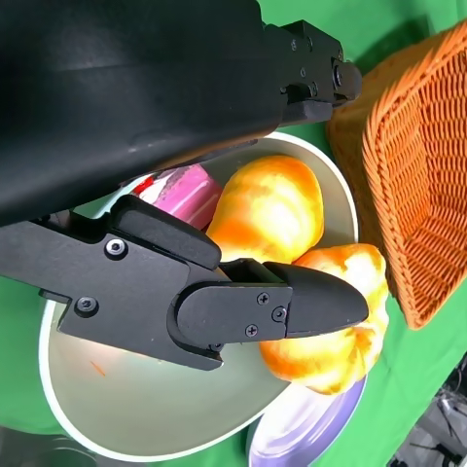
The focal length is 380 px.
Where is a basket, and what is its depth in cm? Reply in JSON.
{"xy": [441, 146], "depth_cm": 43.9}
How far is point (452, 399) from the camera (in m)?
3.140
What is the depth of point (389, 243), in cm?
33.3
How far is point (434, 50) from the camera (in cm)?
28.1
